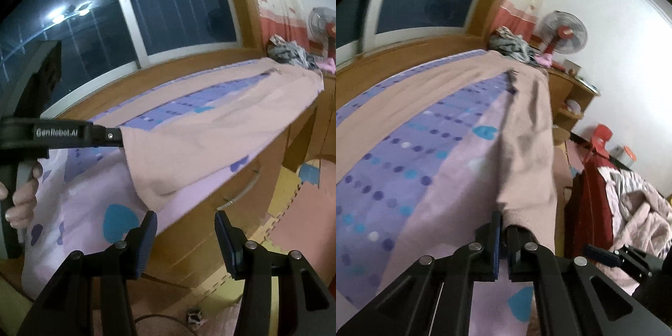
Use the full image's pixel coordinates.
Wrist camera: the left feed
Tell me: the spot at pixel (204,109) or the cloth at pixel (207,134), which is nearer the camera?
cloth at pixel (207,134)
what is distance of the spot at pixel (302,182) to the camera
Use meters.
0.869
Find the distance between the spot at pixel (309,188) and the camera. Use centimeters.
80.8
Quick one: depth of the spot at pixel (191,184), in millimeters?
181
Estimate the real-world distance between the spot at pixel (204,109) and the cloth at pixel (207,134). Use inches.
3.8
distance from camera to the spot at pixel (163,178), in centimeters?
18.0
